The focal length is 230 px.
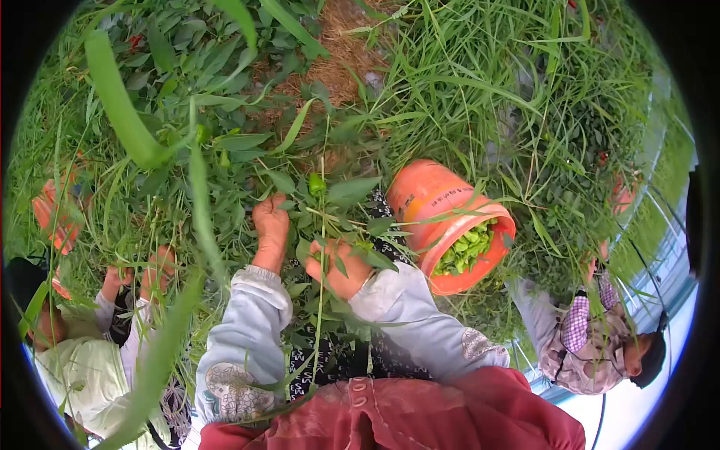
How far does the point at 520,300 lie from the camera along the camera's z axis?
33.84 inches

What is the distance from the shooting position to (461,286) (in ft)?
2.191

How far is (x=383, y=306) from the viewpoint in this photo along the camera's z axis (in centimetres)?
29.2

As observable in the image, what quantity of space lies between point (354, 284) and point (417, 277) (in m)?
0.098

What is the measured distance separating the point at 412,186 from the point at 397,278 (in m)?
0.430

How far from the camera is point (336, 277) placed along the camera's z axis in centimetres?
31.6

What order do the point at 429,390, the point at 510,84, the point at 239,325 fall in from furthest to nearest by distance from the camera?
the point at 510,84 > the point at 239,325 > the point at 429,390

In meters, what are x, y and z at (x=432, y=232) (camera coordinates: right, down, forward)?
(0.195, 0.023, 0.543)

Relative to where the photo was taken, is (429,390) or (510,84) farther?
(510,84)

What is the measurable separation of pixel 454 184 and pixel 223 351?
631 mm

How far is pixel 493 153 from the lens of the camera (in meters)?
0.700

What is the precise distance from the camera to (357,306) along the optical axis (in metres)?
0.308

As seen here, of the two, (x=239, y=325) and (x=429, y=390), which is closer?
(x=429, y=390)

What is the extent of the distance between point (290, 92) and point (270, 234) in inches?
16.00

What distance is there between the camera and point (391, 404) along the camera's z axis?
17.5 centimetres

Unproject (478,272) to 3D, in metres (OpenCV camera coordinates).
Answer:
(0.412, 0.163, 0.669)

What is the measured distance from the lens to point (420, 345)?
27.4 cm

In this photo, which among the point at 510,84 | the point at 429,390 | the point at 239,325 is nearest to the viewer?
the point at 429,390

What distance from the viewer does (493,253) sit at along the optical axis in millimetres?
649

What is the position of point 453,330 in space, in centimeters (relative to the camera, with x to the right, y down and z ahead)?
(14.0, 14.8, 27.4)

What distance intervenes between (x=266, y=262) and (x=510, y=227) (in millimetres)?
627

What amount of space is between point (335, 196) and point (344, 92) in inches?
15.11
